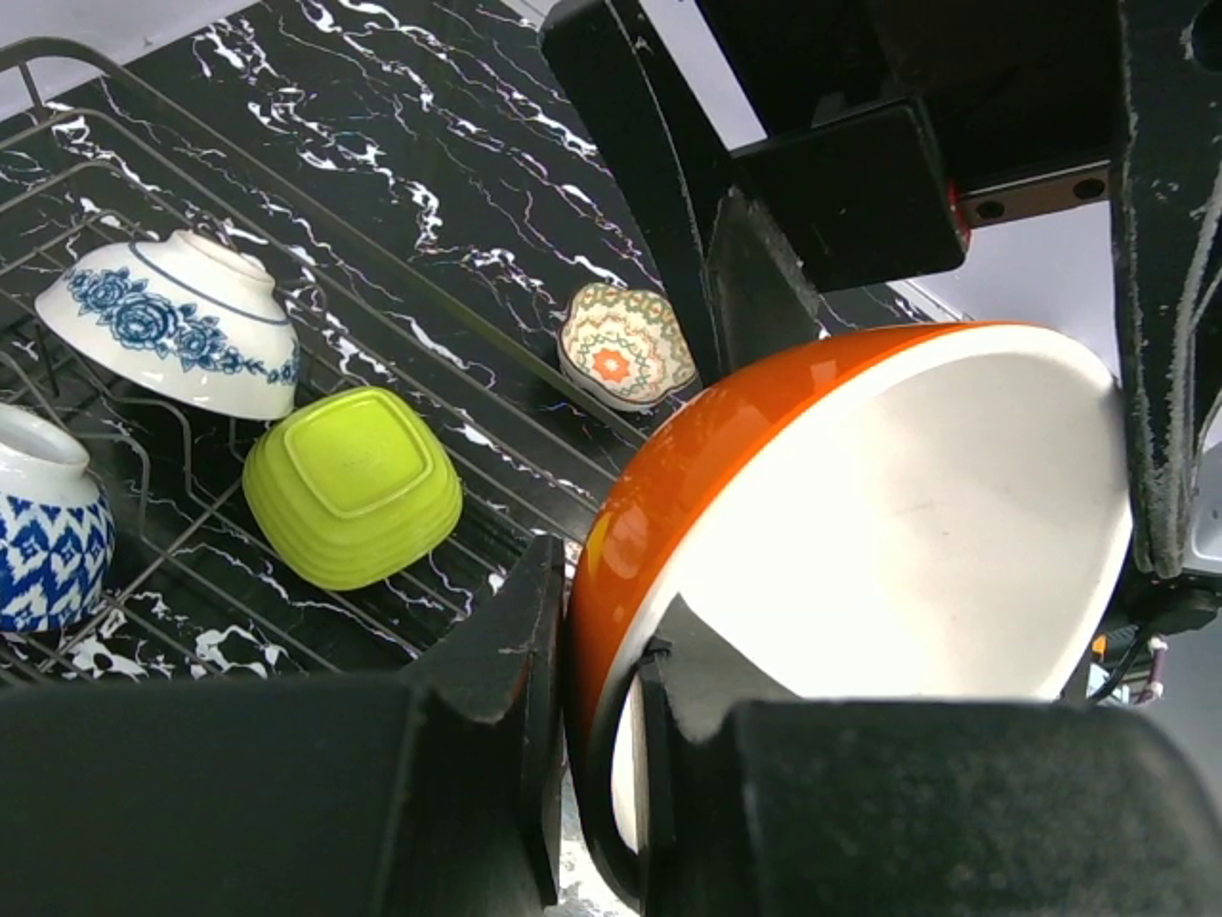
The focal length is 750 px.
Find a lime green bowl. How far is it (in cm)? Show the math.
Position in the image: (354, 491)
Edge pixels: (272, 542), (432, 435)
Apparent size = sqrt((432 - 272)^2 + (542 - 435)^2) = 192 px
Real size ≈ 9.4 cm
Depth = focal length * real size / apparent size = 750 * 9.4 / 192 = 36.7 cm
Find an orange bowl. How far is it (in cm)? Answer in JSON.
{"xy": [919, 478], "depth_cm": 14.9}
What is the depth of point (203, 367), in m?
0.328
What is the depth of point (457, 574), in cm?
43.1
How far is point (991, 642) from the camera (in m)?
0.157
